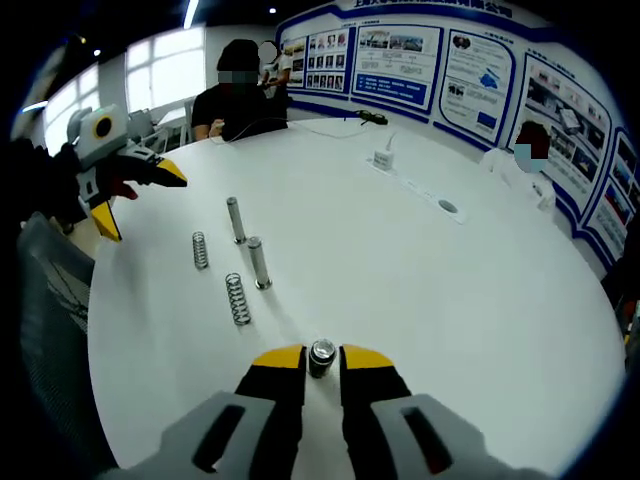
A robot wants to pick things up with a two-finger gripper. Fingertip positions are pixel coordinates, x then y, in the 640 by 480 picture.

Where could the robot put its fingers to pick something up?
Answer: [[186, 255], [215, 246]]

